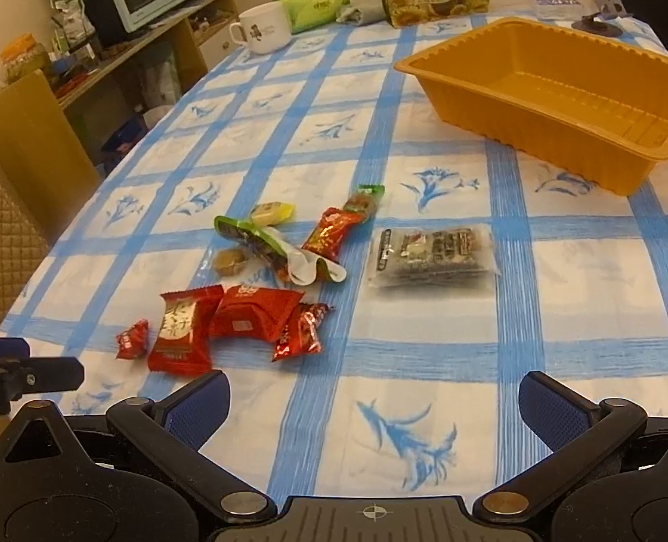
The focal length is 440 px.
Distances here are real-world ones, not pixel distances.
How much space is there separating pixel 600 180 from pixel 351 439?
0.274m

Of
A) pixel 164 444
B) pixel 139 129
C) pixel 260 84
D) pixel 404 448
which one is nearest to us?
pixel 164 444

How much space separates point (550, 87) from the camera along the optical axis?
43.7cm

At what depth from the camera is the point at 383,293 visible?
299mm

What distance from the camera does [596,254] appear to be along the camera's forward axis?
10.77 inches

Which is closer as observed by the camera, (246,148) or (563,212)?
(563,212)

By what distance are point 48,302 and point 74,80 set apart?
78.5 centimetres

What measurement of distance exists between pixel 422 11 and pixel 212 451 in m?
0.725

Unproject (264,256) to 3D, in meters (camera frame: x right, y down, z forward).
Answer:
(-0.051, -0.011, 0.327)

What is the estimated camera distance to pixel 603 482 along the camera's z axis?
0.177ft

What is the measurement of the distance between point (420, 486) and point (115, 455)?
17.2 cm

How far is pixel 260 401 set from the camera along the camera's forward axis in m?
0.267

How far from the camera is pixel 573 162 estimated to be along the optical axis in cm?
31.9

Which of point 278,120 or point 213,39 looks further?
point 213,39

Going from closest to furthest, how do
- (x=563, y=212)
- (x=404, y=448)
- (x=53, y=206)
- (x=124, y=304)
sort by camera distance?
(x=404, y=448)
(x=563, y=212)
(x=124, y=304)
(x=53, y=206)

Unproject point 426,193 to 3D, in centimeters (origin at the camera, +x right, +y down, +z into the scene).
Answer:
(7.6, -6.4, 35.8)

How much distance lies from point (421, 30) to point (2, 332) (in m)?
0.736

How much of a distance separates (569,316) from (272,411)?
191 millimetres

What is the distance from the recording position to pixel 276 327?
0.932ft

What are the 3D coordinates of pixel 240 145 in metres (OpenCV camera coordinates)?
(-0.111, -0.146, 0.504)

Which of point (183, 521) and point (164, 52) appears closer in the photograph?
point (183, 521)

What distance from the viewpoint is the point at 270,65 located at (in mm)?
682

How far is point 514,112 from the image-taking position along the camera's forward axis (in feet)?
1.076
